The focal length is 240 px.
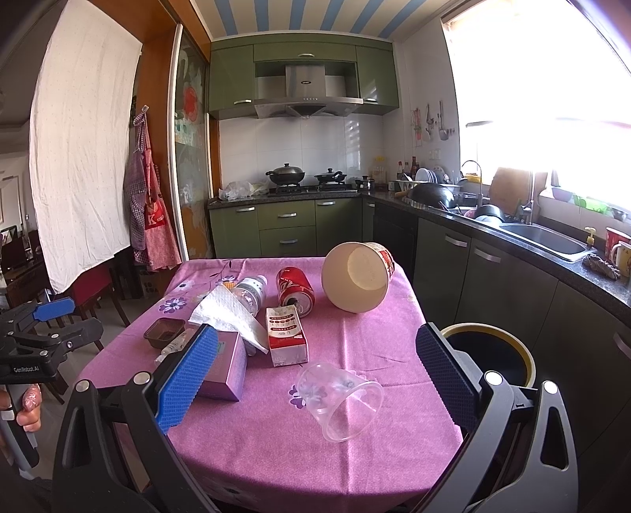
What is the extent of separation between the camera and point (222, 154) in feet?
6.966

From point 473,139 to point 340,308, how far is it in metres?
1.658

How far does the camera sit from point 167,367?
7.2cm

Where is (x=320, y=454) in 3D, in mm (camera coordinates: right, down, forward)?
(7, 181, 174)

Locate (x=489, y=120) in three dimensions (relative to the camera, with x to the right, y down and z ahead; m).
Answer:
(1.138, -0.906, 1.074)

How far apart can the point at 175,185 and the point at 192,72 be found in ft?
3.214

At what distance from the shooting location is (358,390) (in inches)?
9.86

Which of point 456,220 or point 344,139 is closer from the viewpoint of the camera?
point 456,220

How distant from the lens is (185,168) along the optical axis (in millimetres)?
1358

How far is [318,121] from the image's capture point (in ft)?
7.091

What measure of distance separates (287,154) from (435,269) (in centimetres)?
178.4

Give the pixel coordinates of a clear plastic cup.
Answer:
(341, 401)

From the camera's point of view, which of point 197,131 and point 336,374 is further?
point 197,131

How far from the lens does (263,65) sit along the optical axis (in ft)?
5.369

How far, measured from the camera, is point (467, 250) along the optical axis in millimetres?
819

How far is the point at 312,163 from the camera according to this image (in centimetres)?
227.5

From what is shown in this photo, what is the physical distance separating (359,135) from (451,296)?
77.17 inches
